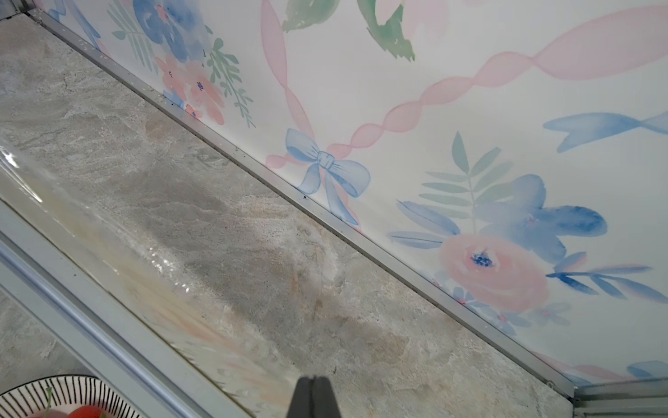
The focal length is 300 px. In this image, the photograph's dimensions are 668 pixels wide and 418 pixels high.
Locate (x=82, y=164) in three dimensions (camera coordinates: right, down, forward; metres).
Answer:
(-0.369, -0.060, 0.431)

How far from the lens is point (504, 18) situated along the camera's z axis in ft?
0.84

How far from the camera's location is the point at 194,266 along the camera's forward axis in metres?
0.40

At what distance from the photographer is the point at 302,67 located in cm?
37.6

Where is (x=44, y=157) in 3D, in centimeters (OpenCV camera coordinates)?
(-41.9, -6.9, 42.2)

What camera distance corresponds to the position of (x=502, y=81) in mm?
283

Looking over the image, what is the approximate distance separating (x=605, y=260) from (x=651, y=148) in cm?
12.8

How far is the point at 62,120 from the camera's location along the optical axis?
0.46 m

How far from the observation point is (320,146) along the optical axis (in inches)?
17.43

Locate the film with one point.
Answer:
(47, 185)

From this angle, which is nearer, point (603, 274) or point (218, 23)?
point (603, 274)

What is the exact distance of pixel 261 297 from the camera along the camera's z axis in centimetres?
40.3

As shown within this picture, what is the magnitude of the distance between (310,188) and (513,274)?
0.32m

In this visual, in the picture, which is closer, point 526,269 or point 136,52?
point 526,269

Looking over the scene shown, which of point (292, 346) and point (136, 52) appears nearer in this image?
point (292, 346)

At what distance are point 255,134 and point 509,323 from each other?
48.6 cm

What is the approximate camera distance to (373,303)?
1.441 ft

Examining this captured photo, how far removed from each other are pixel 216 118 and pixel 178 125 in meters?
0.06
